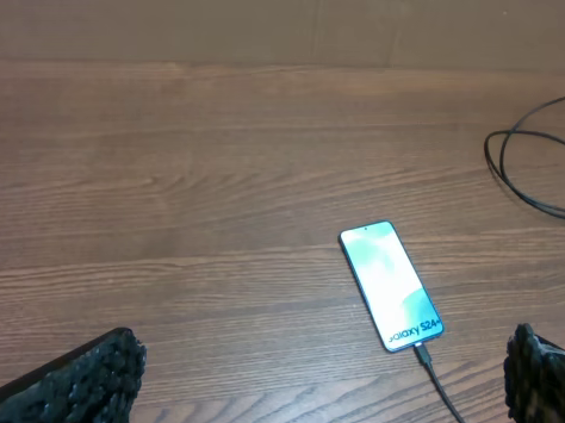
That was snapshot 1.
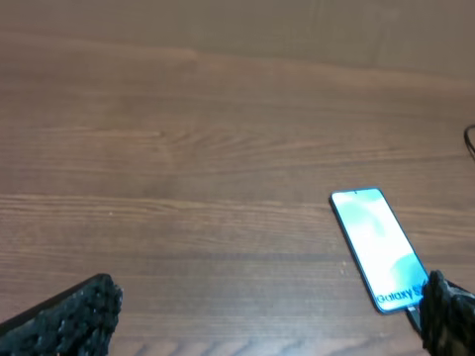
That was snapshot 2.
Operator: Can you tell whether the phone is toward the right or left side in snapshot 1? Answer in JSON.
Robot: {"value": "right"}
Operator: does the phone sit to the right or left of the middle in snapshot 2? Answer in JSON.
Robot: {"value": "right"}
